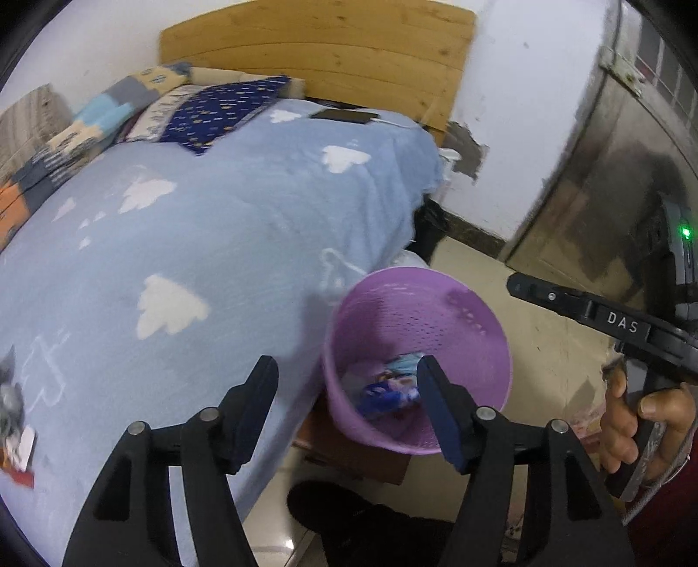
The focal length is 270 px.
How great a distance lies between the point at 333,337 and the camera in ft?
0.880

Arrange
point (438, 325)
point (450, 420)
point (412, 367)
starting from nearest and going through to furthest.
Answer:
point (450, 420) < point (438, 325) < point (412, 367)

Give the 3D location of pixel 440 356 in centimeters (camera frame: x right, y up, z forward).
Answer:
(14.0, -10.0, 38.6)

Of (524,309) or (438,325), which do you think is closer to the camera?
(438,325)

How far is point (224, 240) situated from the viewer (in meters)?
0.308

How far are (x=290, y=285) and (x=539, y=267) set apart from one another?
91.9 cm

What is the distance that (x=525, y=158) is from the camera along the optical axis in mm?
592

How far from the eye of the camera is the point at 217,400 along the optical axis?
8.20 inches

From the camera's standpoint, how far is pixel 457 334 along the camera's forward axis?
341mm

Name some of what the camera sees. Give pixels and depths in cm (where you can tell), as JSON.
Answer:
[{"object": "purple bin", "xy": [416, 362]}, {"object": "bed", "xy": [196, 244], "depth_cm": 30.0}]

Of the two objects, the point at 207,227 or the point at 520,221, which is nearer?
the point at 207,227

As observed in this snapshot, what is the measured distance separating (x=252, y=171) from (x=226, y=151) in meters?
0.130

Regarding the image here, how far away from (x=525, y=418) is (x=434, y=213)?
2.052 feet

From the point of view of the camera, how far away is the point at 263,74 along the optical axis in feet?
2.082

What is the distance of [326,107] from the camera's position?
592mm

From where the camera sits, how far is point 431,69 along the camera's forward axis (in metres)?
0.488

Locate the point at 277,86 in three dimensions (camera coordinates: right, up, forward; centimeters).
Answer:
(-19.6, 56.1, 55.7)

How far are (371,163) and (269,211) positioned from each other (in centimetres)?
20.4
